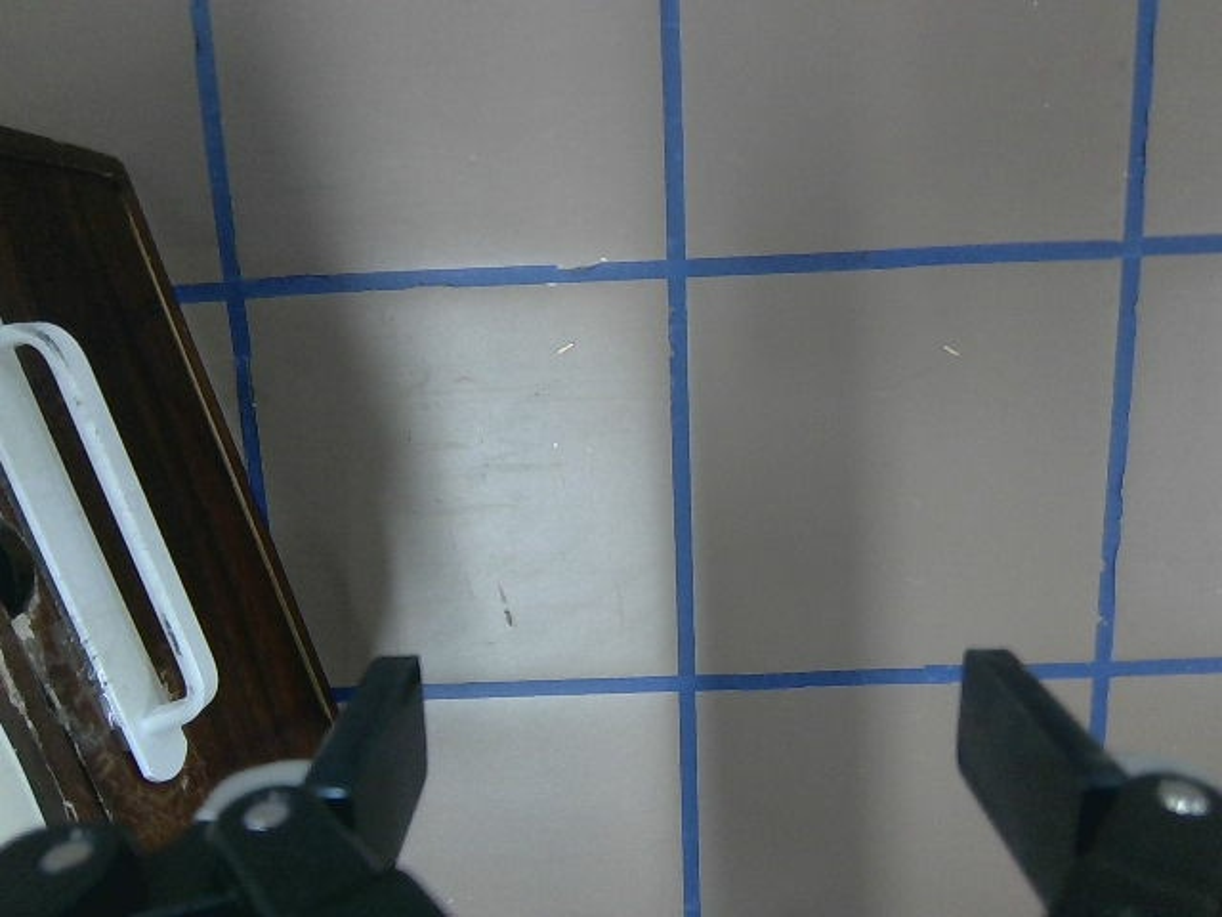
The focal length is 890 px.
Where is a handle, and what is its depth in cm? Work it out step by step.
Pixel: (142, 707)
Endpoints: (7, 325), (186, 747)
Size in pixels = sqrt((186 - 7)**2 + (747 - 325)**2) = 458 px
True size ~ 17.3 cm
Distance from the camera = focal length * true size / size in pixels = 890 * 17.3 / 458 = 33.6 cm
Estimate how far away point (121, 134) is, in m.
0.45
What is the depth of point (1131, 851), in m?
0.09
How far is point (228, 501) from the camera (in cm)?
45.7
